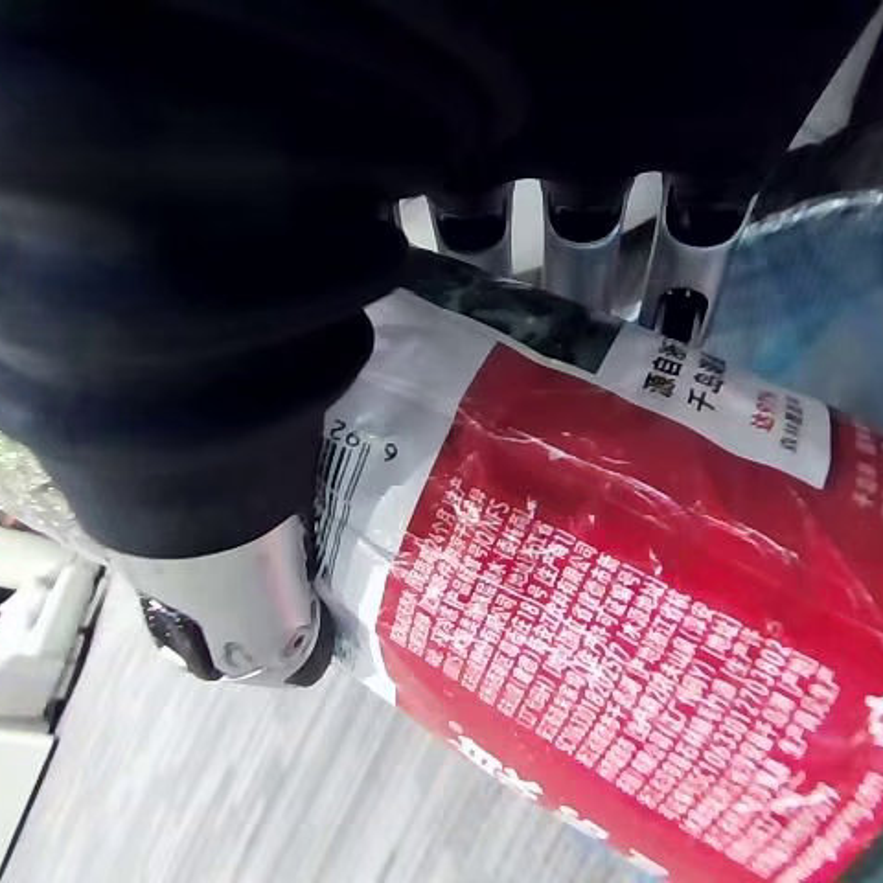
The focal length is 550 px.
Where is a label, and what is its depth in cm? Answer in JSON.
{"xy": [699, 639], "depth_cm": 6.1}
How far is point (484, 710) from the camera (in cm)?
7.2
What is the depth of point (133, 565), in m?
0.063
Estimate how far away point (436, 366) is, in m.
0.077
